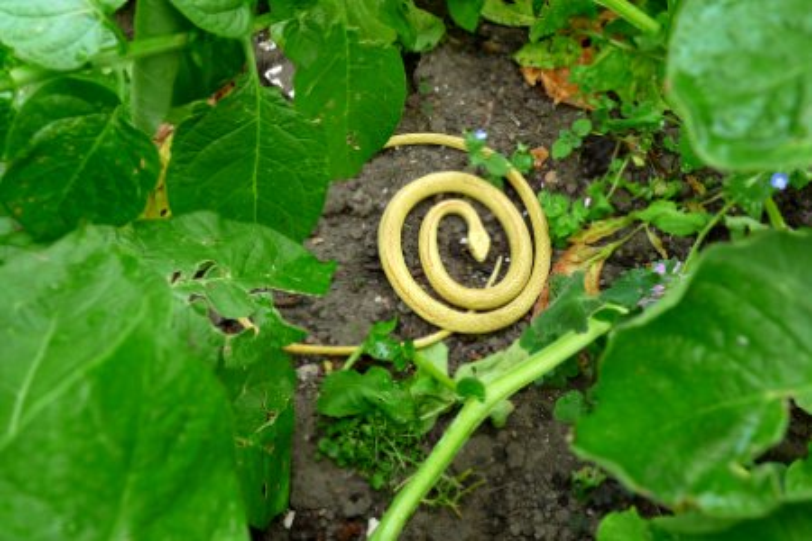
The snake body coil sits 38 in from the camera.
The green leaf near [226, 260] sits 27 in from the camera.
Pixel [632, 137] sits 39 in from the camera.
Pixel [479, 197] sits 40 in from the camera.
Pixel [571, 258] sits 39 in from the camera.
